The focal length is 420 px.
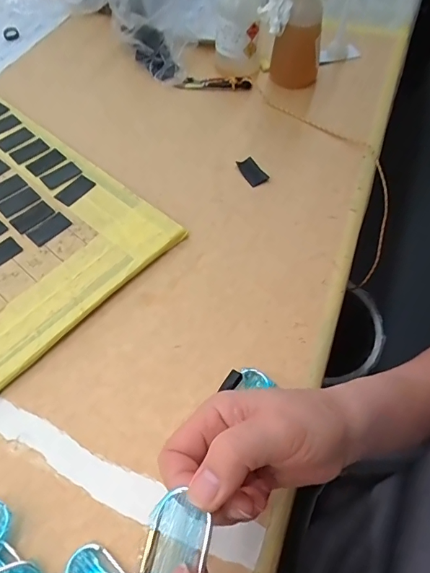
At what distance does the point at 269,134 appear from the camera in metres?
0.524

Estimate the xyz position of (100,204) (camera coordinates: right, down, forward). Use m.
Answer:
(-0.124, -0.089, 0.451)

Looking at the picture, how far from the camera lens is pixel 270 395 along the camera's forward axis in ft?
0.829

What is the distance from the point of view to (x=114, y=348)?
14.57 inches

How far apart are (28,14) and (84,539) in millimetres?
707

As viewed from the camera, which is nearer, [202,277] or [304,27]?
[202,277]

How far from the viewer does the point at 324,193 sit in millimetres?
466

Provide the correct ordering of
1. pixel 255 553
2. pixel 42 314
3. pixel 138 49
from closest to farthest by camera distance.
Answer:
1. pixel 255 553
2. pixel 42 314
3. pixel 138 49

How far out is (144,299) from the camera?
398 mm

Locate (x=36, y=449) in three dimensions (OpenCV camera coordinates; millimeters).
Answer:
(-139, 127, 324)

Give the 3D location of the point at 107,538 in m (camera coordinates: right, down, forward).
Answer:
(-0.075, 0.176, 0.290)

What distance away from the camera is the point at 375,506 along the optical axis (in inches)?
14.09

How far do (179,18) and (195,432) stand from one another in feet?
2.106

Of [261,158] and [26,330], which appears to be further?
[261,158]

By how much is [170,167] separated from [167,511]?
39.2 cm

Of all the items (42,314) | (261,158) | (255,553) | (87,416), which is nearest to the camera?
(255,553)

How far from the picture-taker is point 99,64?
1.919ft

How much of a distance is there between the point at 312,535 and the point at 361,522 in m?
0.046

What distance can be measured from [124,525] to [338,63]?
65.3 centimetres

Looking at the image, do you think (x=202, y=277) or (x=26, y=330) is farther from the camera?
(x=202, y=277)

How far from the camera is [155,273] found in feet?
1.364

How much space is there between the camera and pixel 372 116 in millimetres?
615

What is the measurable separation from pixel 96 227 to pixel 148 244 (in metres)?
0.064
